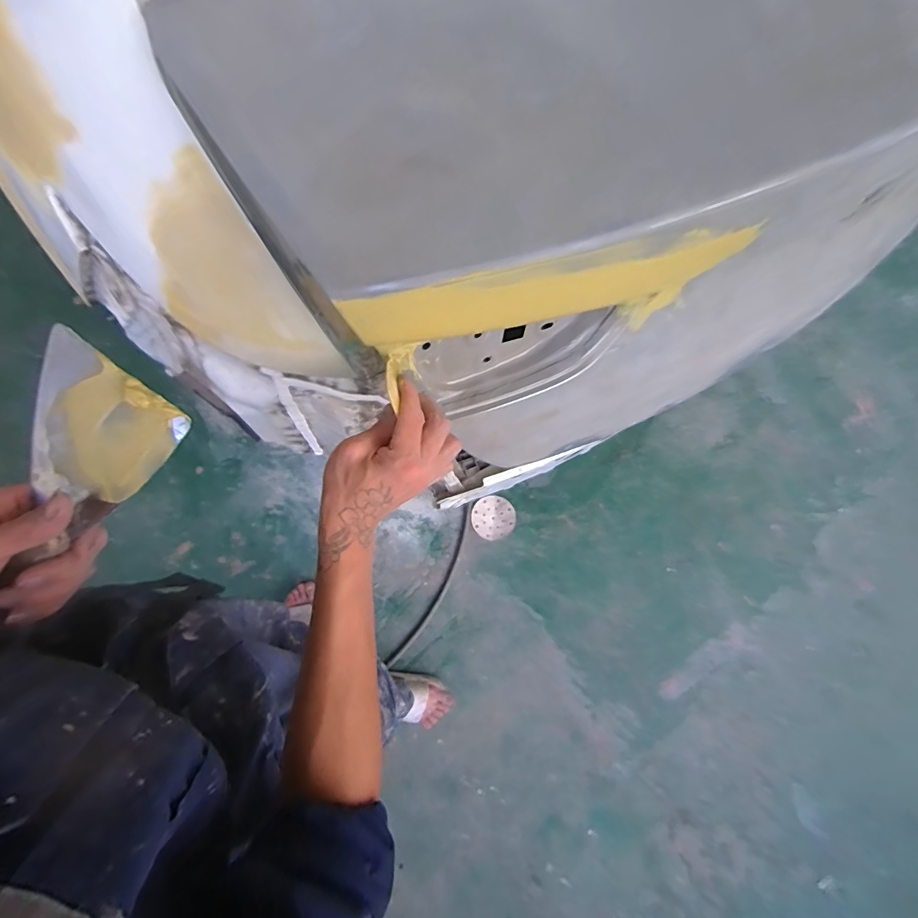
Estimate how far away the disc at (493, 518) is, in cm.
143.3
